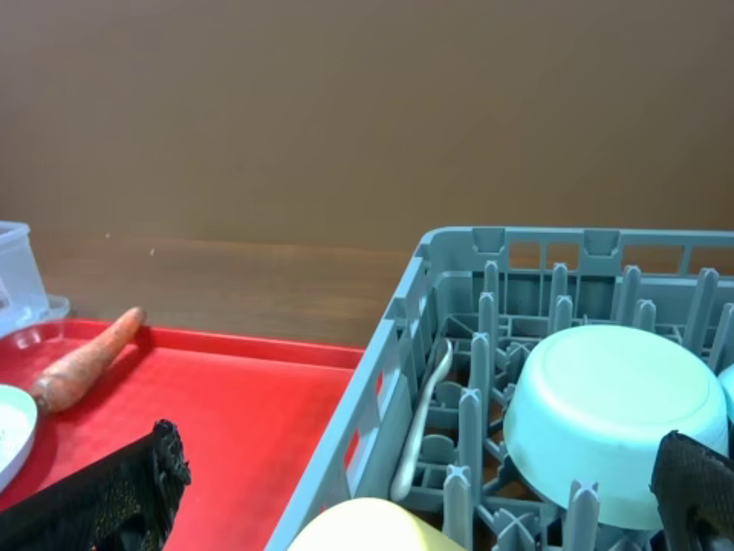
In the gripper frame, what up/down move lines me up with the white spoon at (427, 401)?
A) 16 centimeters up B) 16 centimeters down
B
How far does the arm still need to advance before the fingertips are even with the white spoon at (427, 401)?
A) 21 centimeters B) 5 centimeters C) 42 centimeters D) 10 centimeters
A
